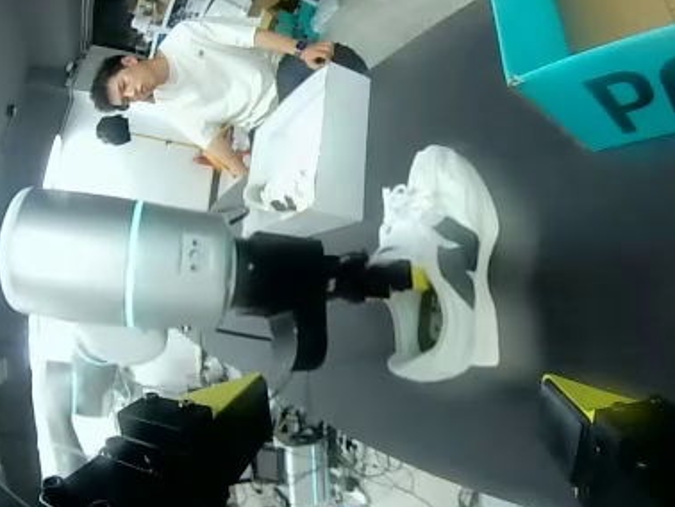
The spot at [250, 366] sits 1.106 m from the camera.
The spot at [450, 493] sits 1.303 m from the camera.
The spot at [541, 363] has a depth from the camera of 0.343 m.
The distance between the lens and the spot at [172, 104] is 1.385 m.
From the lens, the spot at [93, 157] is about 4.164 m away.
